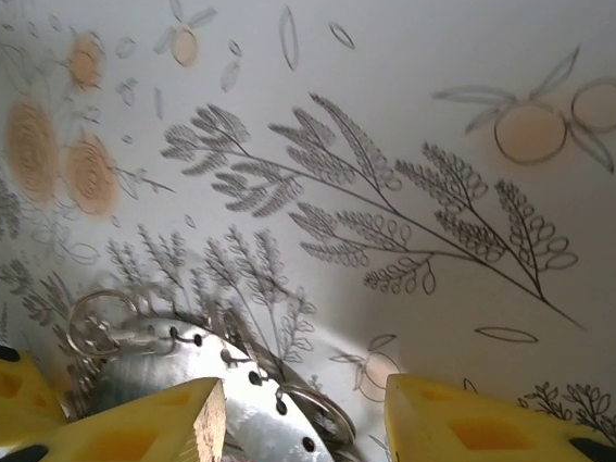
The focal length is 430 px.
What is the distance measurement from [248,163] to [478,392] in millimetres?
76

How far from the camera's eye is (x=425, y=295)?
0.09 meters

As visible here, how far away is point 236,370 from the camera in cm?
12.7

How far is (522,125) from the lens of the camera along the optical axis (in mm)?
76

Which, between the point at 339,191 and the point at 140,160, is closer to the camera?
the point at 339,191

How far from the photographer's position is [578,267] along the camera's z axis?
0.07 meters

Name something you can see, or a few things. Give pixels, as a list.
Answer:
- keyring (265, 431)

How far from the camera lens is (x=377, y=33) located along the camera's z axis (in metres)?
0.09

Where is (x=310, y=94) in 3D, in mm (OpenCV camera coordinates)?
(0, -31, 98)

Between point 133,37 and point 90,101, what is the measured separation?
3.1 centimetres

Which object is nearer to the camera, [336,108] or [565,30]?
[565,30]

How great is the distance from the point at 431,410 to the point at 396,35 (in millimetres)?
71

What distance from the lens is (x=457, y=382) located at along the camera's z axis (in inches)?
3.58

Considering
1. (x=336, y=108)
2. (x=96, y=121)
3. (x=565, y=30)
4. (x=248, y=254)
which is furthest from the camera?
(x=96, y=121)

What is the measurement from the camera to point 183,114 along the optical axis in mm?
120

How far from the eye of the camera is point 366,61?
0.09 metres

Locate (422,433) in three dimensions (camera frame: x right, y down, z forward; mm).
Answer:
(18, 32, 68)

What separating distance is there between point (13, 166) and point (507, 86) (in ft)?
0.63
